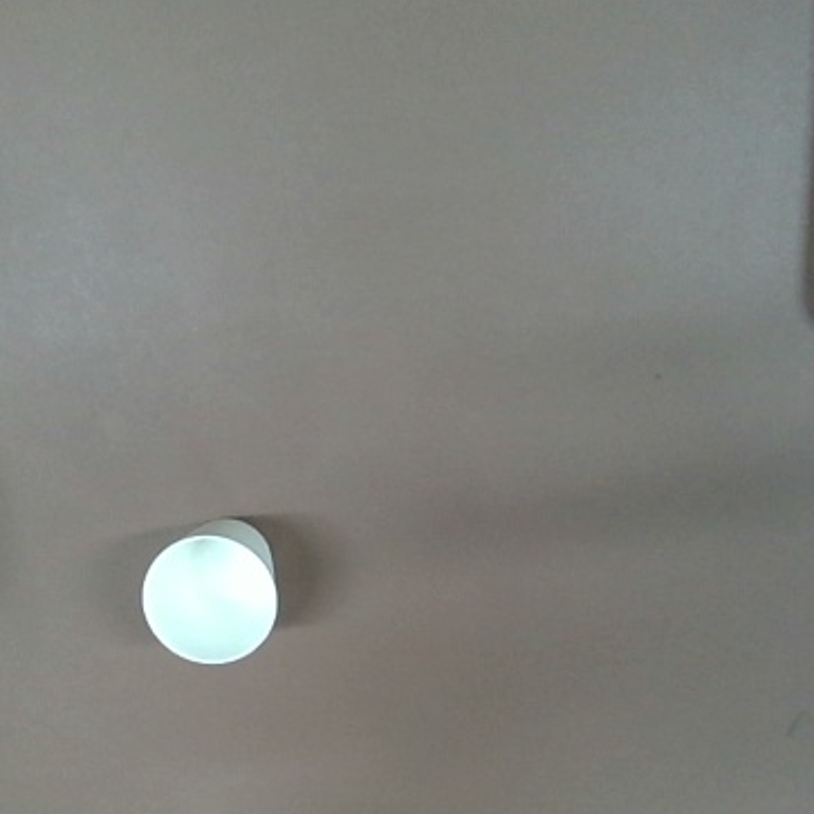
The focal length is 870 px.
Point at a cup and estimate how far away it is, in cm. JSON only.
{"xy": [209, 588], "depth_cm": 48.8}
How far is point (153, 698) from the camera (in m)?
0.60
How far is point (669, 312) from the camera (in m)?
0.52
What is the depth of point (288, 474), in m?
0.56
